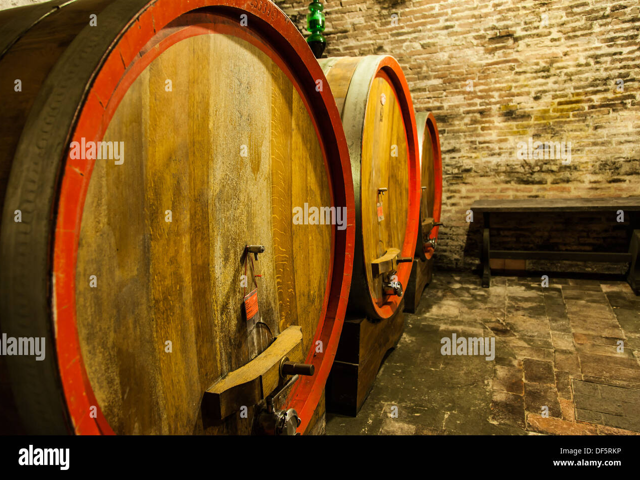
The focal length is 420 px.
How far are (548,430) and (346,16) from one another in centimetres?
547

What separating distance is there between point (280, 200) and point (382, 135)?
126cm

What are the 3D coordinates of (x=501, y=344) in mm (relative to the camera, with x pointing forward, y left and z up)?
(3307, -1428, -821)

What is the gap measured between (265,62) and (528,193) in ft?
16.7

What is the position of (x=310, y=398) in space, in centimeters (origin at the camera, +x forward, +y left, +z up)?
(137, 3, -52)

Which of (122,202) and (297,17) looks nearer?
(122,202)

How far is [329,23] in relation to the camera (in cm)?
588

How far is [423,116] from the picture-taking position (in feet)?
13.3

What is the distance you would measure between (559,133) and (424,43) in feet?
6.69

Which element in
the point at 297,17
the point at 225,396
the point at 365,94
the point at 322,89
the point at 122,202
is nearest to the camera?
the point at 122,202

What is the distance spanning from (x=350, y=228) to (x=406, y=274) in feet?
4.07

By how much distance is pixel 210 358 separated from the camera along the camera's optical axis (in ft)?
3.05

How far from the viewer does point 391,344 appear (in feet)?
9.86

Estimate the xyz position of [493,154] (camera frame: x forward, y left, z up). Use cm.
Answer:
(545, -225, 110)

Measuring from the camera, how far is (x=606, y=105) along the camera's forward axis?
4.90 meters

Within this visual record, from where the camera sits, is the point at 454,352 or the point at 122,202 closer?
the point at 122,202

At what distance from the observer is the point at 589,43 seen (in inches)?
192

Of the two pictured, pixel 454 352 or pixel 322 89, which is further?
pixel 454 352

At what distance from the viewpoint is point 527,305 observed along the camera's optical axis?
417cm

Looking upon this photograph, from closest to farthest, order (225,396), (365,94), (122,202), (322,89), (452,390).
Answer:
(122,202)
(225,396)
(322,89)
(365,94)
(452,390)

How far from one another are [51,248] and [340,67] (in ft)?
6.33

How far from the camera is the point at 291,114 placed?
1284 millimetres

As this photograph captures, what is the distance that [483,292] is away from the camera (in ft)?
15.4
